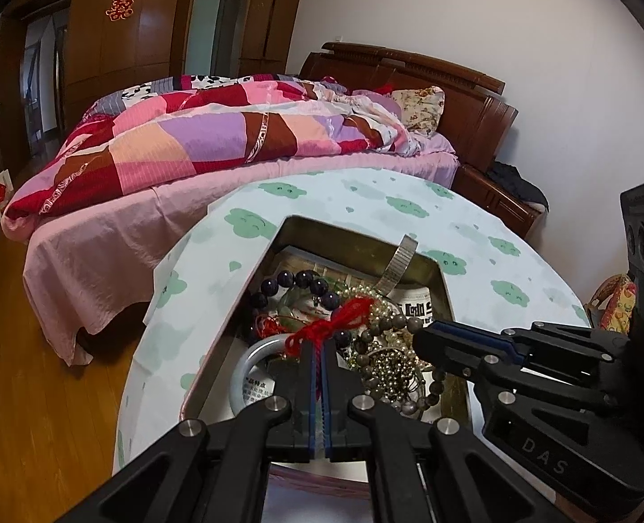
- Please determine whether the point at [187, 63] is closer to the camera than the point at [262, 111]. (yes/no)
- No
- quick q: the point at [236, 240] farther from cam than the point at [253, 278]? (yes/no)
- Yes
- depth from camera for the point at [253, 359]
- 14.8 centimetres
